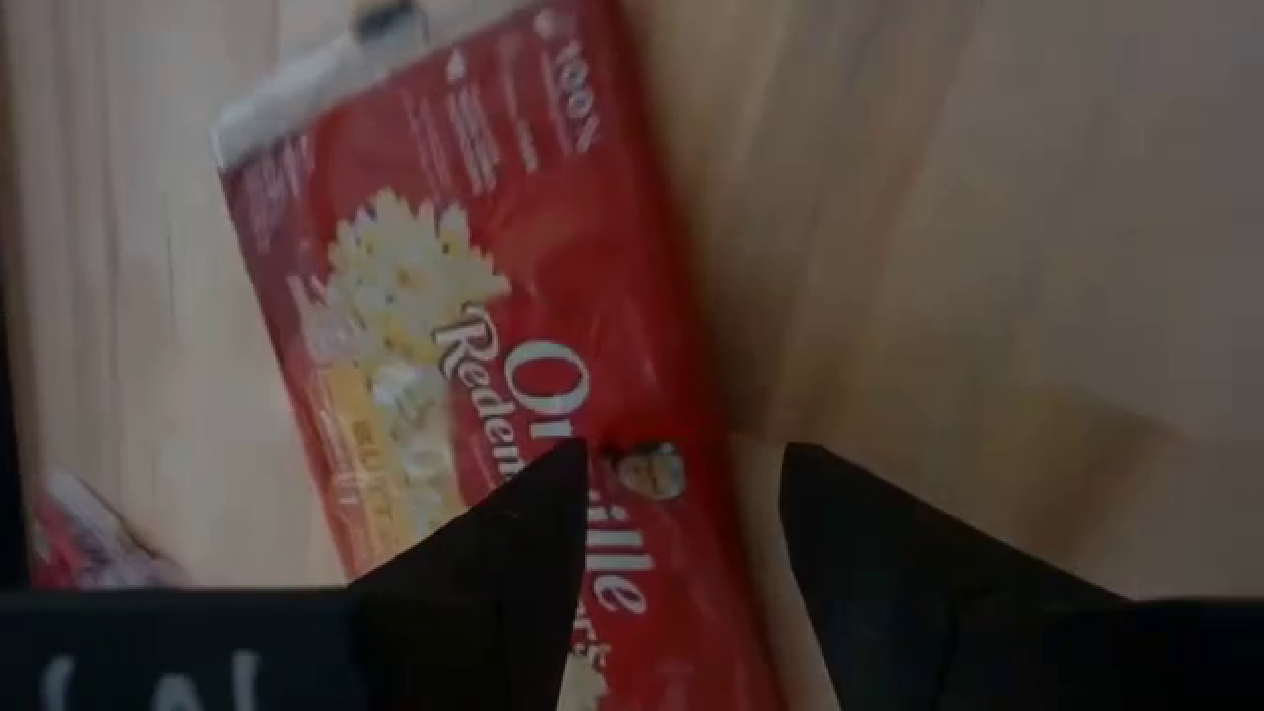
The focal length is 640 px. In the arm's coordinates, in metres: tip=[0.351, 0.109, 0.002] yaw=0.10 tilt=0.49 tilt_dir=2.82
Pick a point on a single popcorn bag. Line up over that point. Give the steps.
Single popcorn bag: pixel (474, 376)
Where the gripper would land: (699, 470)
Error right in the image ≈ -0.045 m
Error up in the image ≈ 0.014 m
Image right, in the arm's axes = (cos(yaw), sin(yaw)) = (cos(0.10), sin(0.10)) = (0.995, 0.100)
Image up, in the arm's axes = (-sin(yaw), cos(yaw)) = (-0.100, 0.995)
Move = error right × image right + error up × image up = -0.045 × (0.995, 0.100) + 0.014 × (-0.100, 0.995) = (-0.046, 0.009) m
Target = tip + move = (0.351, 0.109) + (-0.046, 0.009) = (0.305, 0.118) m
Length of the move = √((-0.046)² + 0.009²) = 0.047 m
Lined up before moving (within 0.02 m)? 0.047 ≥ 0.02, so no
